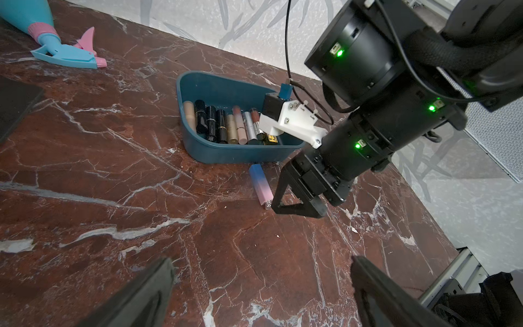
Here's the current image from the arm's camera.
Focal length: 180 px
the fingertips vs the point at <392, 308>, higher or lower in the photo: Higher.
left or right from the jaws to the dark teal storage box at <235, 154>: Left.
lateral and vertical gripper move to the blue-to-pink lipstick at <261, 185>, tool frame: 0.2 cm right, 9.2 cm down.
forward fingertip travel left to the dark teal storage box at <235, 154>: 21.5 cm.
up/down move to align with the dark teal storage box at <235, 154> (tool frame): 3.8 cm down.
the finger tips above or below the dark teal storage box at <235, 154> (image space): Below.
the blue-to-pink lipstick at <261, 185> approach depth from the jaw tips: 20.8 cm.
